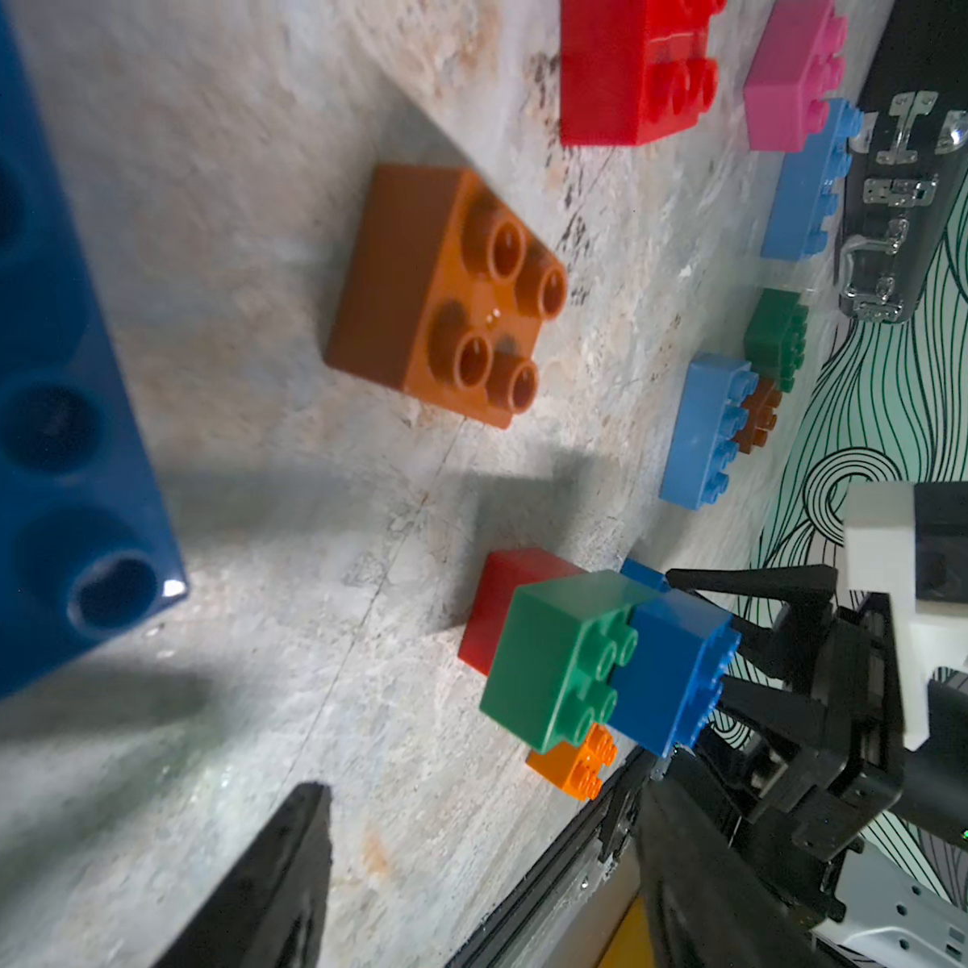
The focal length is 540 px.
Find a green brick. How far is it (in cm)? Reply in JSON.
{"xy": [568, 636], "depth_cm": 12.6}
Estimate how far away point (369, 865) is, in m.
0.159
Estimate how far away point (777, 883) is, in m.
0.398
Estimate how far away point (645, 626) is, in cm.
14.7
